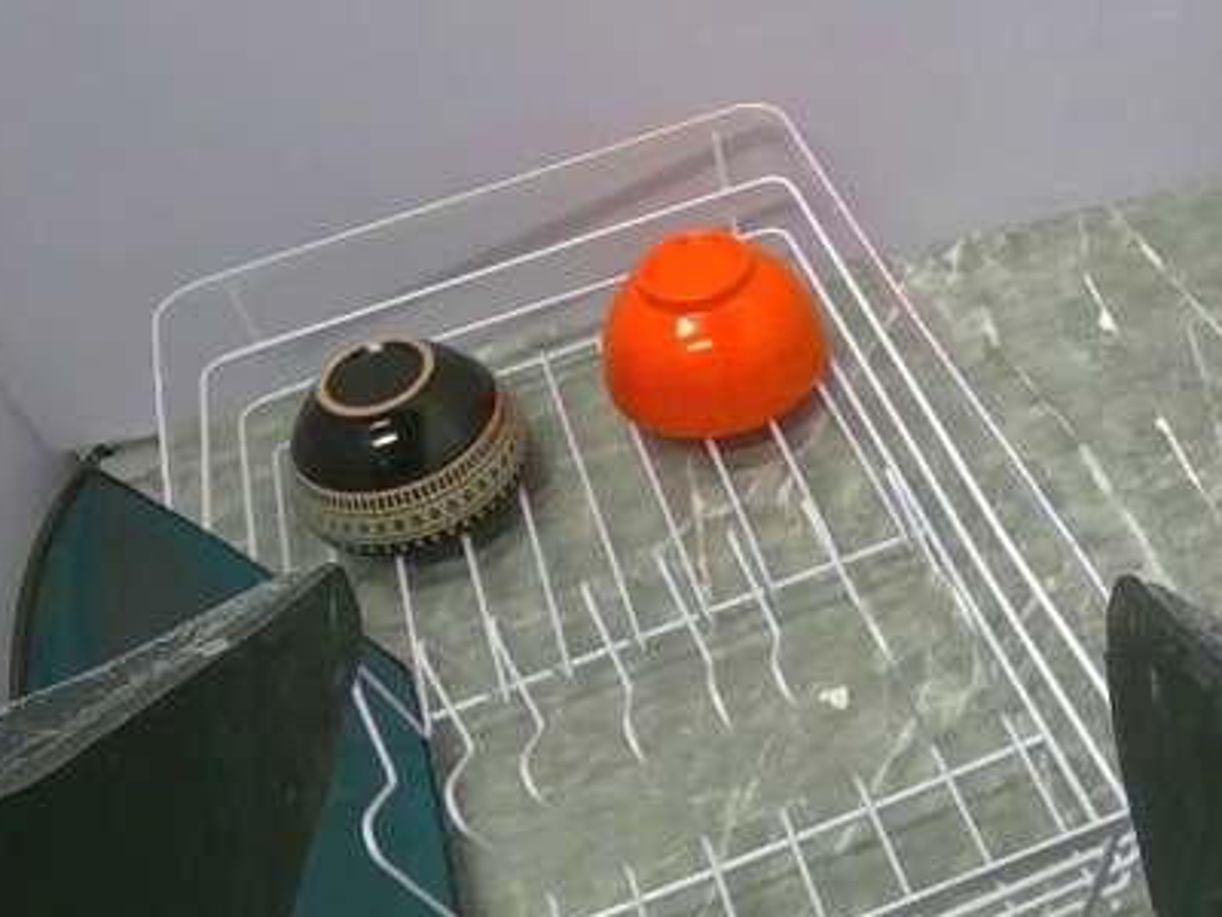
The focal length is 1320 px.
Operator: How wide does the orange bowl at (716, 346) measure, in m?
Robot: about 0.104 meters
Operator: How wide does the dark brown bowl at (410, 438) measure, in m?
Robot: about 0.102 meters
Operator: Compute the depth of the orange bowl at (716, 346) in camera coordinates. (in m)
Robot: about 0.597 meters
